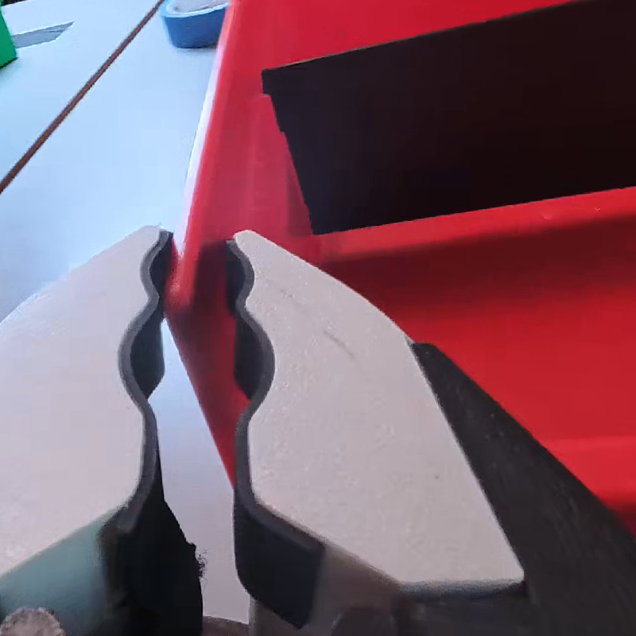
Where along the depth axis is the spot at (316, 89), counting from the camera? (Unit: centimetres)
22.0
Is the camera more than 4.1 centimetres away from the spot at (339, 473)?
Yes.
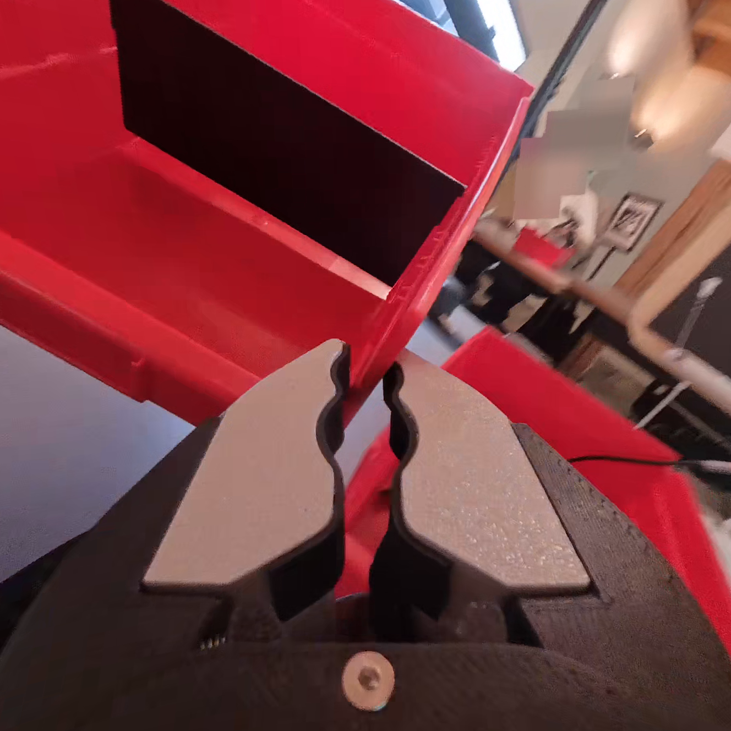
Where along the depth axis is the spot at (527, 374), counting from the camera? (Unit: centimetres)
43.2
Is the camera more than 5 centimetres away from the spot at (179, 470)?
Yes.
